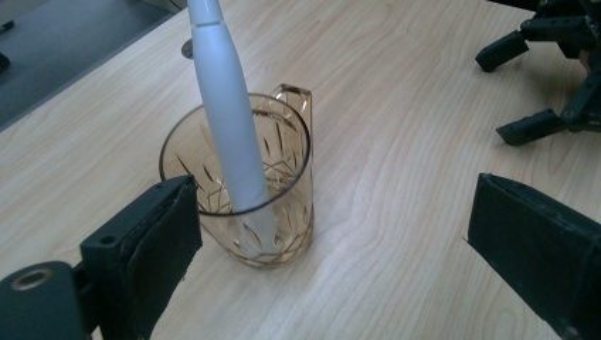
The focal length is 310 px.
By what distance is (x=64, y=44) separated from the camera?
1.43 m

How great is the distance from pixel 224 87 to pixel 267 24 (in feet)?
0.92

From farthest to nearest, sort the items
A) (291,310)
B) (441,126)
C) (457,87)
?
(457,87) > (441,126) > (291,310)

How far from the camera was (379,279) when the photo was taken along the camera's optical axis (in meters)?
0.21

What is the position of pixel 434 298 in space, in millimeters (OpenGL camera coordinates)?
(88, -84, -201)

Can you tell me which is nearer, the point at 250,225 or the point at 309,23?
the point at 250,225

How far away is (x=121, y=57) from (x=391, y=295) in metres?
0.39

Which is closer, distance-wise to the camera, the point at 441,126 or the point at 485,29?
the point at 441,126

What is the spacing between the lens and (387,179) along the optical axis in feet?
0.82

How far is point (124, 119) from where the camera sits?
0.31 metres

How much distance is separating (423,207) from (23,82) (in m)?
1.72

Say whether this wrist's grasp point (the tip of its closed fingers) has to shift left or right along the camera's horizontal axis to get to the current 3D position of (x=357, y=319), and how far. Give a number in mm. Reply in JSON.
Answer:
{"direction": "right", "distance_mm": 27}

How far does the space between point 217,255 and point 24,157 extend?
228mm

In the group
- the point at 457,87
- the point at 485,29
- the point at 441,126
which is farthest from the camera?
the point at 485,29

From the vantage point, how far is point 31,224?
254 mm

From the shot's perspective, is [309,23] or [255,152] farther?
[309,23]

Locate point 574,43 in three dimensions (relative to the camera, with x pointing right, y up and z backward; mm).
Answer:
(222, 103, -248)

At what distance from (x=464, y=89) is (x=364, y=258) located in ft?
0.65

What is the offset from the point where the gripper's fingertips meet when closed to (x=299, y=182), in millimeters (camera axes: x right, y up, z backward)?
(-10, 2, -32)

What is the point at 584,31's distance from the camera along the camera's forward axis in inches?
9.35

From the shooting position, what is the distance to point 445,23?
0.36 m

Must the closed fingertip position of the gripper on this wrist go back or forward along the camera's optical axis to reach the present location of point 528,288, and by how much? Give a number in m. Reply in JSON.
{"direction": "back", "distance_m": 0.038}

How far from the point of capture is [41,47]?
1.43 metres

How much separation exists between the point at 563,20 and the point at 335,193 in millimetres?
233

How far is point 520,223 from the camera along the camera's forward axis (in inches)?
2.97

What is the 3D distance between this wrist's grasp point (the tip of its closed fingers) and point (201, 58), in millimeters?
87

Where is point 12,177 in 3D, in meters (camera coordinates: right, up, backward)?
(-0.267, -0.007, -0.282)
